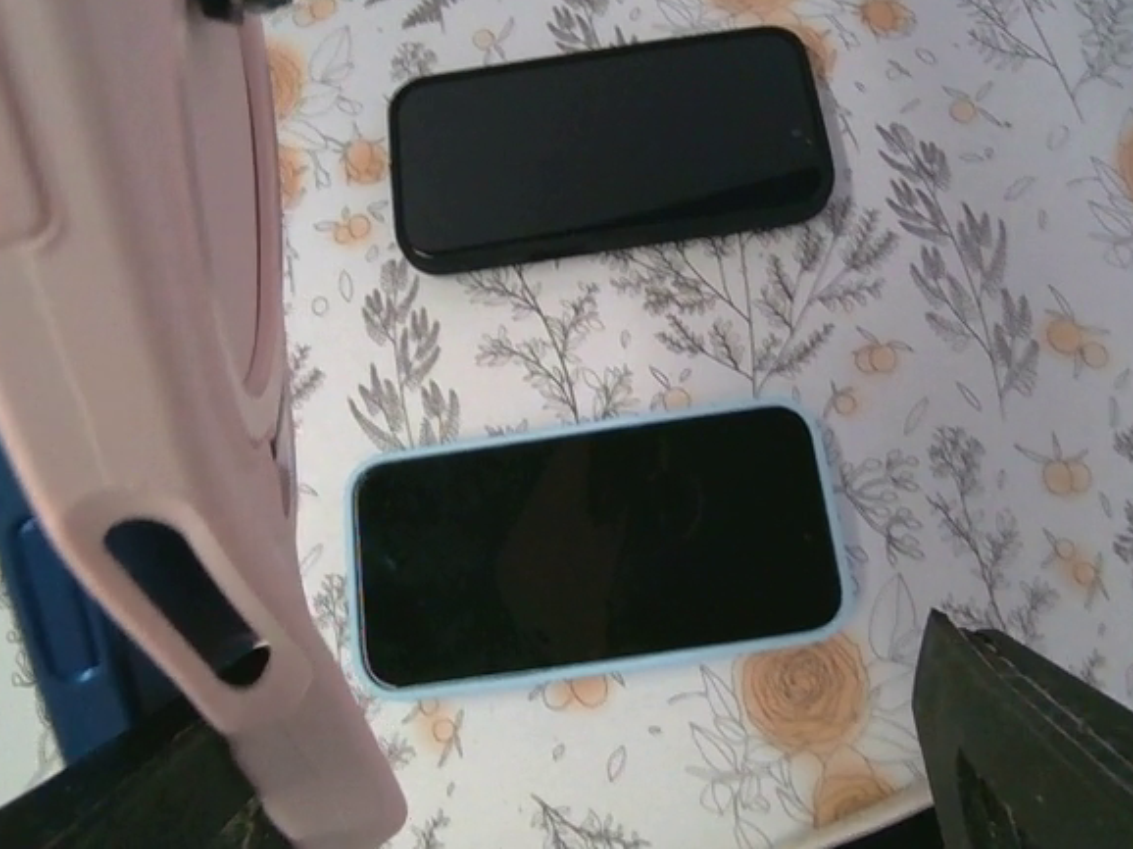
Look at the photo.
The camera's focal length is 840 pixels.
Q: Suppose the camera were aimed squarely at the blue-cased phone @ (587,549). Which way, left or right, should it pan to center the pink-cased phone @ (67,102)?
A: left
Q: An instruction says 'move ___ from the pink-cased phone @ (67,102) to reach the blue-cased phone @ (587,549)' in the camera's view. Which word would make it wrong, right or left?
A: left
Q: If the photo were rotated 90 degrees clockwise, which would be further right: the blue-cased phone @ (587,549) or the pink-cased phone @ (67,102)?
A: the pink-cased phone
Q: Reading the photo row by row from the top, which of the blue-cased phone @ (587,549) or the pink-cased phone @ (67,102) would you reach first?
A: the pink-cased phone
